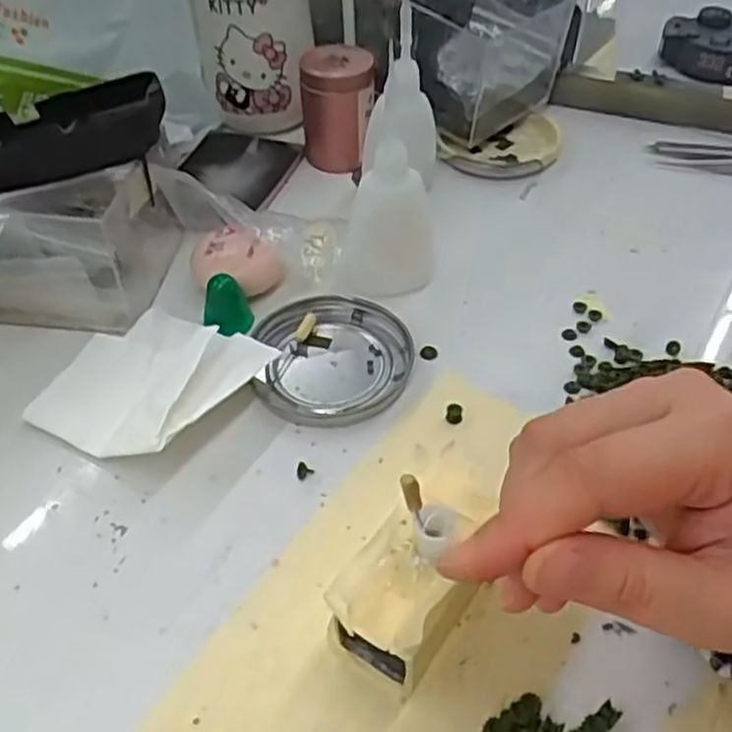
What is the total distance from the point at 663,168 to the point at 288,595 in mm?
361

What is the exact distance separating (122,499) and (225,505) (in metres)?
0.043

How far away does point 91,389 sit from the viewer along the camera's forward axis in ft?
1.165

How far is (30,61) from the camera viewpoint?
0.480 meters

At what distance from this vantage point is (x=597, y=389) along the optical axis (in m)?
0.357

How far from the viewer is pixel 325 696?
261 mm

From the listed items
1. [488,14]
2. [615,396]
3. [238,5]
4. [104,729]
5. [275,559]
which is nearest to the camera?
[615,396]

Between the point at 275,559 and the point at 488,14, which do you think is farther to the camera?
the point at 488,14

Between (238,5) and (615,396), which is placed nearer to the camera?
(615,396)

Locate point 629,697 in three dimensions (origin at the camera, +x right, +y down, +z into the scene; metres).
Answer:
(0.089, 0.112, 0.259)

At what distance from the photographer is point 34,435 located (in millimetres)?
342

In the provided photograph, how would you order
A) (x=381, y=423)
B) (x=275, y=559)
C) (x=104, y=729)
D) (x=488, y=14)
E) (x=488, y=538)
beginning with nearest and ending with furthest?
1. (x=488, y=538)
2. (x=104, y=729)
3. (x=275, y=559)
4. (x=381, y=423)
5. (x=488, y=14)

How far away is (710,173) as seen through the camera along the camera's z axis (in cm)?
48.0

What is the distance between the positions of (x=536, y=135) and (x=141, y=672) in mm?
406

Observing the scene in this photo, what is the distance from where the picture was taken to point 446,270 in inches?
16.67

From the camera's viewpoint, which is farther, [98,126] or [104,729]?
[98,126]

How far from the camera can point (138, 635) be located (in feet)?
0.912

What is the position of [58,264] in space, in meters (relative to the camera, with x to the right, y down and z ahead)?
(-0.146, -0.048, 0.361)

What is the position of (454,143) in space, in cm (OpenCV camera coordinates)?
(5.7, -14.4, 49.3)

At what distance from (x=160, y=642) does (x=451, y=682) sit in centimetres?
10.5

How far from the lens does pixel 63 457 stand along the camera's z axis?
0.333 metres

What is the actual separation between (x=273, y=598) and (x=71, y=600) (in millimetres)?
76

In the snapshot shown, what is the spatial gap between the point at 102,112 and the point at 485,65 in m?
0.250
